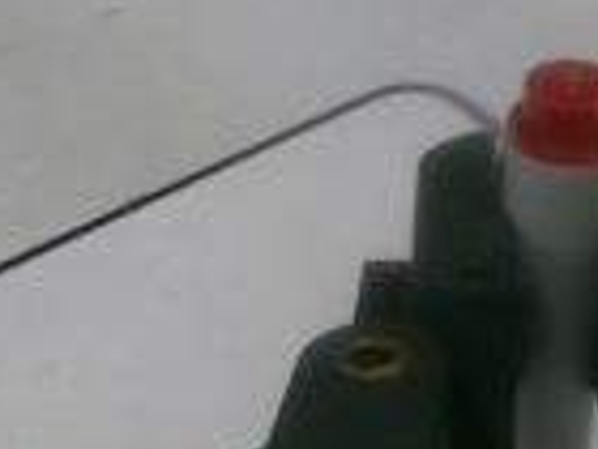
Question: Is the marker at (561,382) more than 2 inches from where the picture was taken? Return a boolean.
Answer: true

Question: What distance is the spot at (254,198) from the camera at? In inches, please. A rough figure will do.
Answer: Roughly 10 inches from the viewpoint.

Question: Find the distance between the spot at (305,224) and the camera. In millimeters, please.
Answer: 239 millimeters, roughly.

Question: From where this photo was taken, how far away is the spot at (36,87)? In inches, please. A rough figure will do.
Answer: 12 inches from the camera.

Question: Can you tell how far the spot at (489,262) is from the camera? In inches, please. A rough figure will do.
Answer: 3 inches.

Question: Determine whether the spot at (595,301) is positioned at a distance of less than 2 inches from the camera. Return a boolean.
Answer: false

